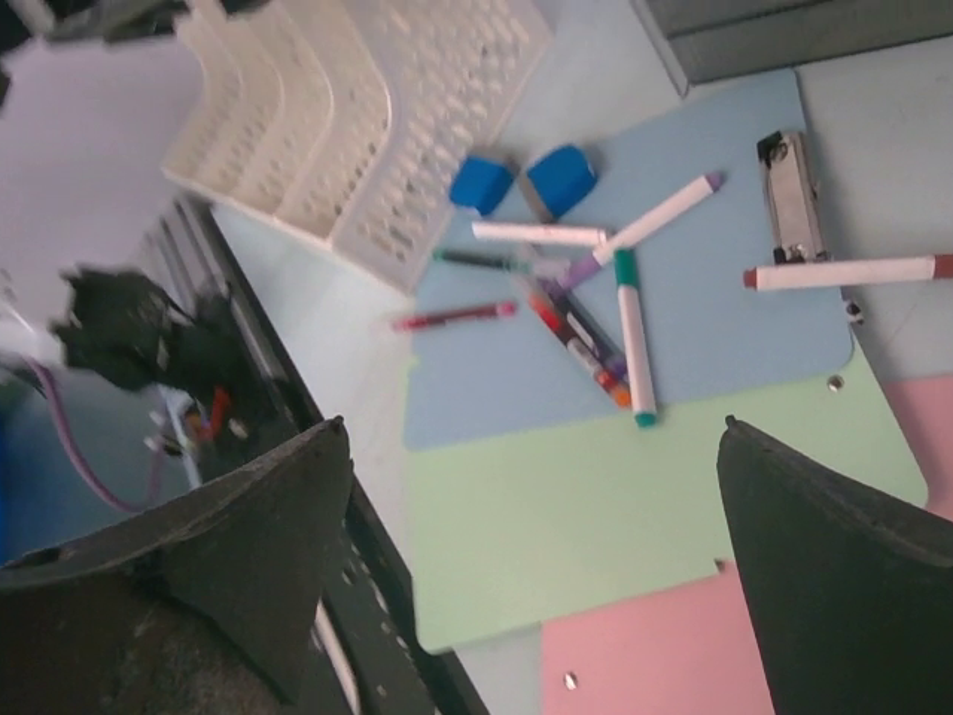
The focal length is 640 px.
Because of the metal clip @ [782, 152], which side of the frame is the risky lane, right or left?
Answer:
right
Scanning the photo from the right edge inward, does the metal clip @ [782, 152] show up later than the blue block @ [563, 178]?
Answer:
no
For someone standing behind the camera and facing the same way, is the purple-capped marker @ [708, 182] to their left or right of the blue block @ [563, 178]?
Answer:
right
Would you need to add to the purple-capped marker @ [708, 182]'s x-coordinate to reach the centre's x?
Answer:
no
